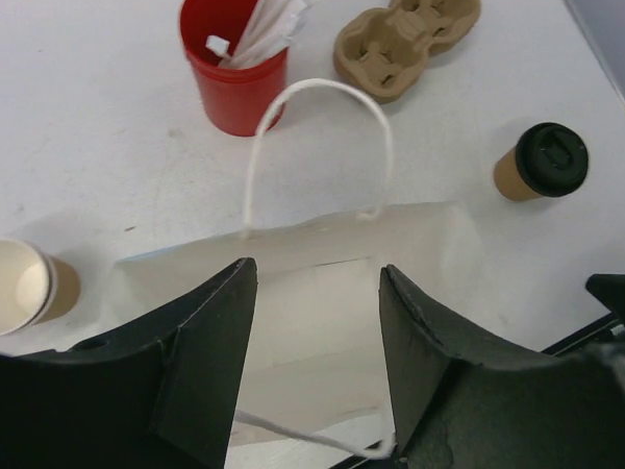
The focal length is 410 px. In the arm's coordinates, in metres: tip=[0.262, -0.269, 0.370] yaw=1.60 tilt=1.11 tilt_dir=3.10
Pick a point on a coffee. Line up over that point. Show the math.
Coffee: pixel (541, 164)
Where the gripper would land: (287, 302)
Error right in the image ~ 0.274 m
Error up in the image ~ 0.151 m
Image right, in the arm's axes = (cos(yaw), sin(yaw)) = (cos(1.60), sin(1.60)) = (-0.029, 1.000)
Image up, in the arm's axes = (-sin(yaw), cos(yaw)) = (-1.000, -0.029)
Move = error right * image right + error up * image up = 0.274 * (-0.029, 1.000) + 0.151 * (-1.000, -0.029) = (-0.159, 0.270) m
Goal = tip + move = (0.262, -0.269) + (-0.159, 0.270) = (0.103, 0.001) m
Length of the move = sqrt((-0.159)**2 + 0.270**2) = 0.313 m
Lined up before the move (within 0.02 m)? 0.313 >= 0.02, so no
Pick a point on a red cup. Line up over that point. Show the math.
Red cup: pixel (233, 68)
Where the gripper would land: (287, 302)
Error right in the image ~ -0.064 m
Error up in the image ~ 0.219 m
Image right, in the arm's axes = (cos(yaw), sin(yaw)) = (cos(1.60), sin(1.60)) = (-0.029, 1.000)
Image up, in the arm's axes = (-sin(yaw), cos(yaw)) = (-1.000, -0.029)
Move = error right * image right + error up * image up = -0.064 * (-0.029, 1.000) + 0.219 * (-1.000, -0.029) = (-0.217, -0.070) m
Goal = tip + move = (0.262, -0.269) + (-0.217, -0.070) = (0.045, -0.339) m
Length of the move = sqrt((-0.217)**2 + (-0.070)**2) = 0.228 m
Lined up before the move (within 0.02 m)? 0.228 >= 0.02, so no
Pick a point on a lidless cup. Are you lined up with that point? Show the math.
Lidless cup: pixel (30, 287)
Where the gripper would land: (287, 302)
Error right in the image ~ -0.279 m
Error up in the image ~ 0.011 m
Image right, in the arm's axes = (cos(yaw), sin(yaw)) = (cos(1.60), sin(1.60)) = (-0.029, 1.000)
Image up, in the arm's axes = (-sin(yaw), cos(yaw)) = (-1.000, -0.029)
Move = error right * image right + error up * image up = -0.279 * (-0.029, 1.000) + 0.011 * (-1.000, -0.029) = (-0.003, -0.279) m
Goal = tip + move = (0.262, -0.269) + (-0.003, -0.279) = (0.259, -0.548) m
Length of the move = sqrt((-0.003)**2 + (-0.279)**2) = 0.279 m
Lined up (within 0.02 m)? 0.279 >= 0.02, so no
